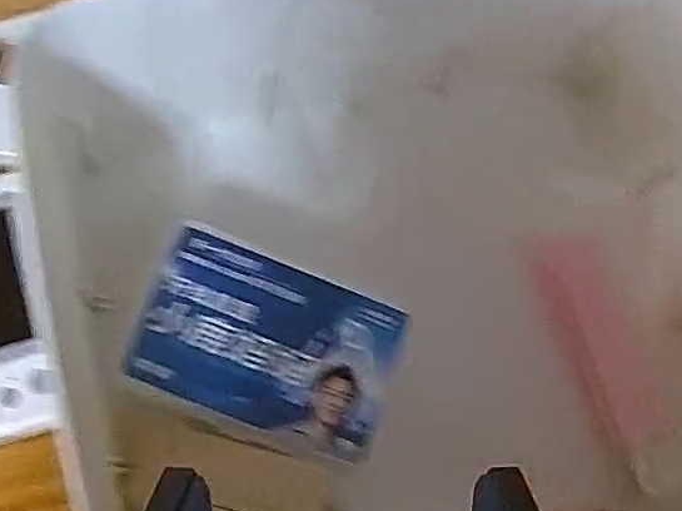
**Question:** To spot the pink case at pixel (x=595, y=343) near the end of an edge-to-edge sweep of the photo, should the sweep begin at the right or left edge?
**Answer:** Left

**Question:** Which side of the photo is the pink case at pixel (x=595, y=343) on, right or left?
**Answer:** Right

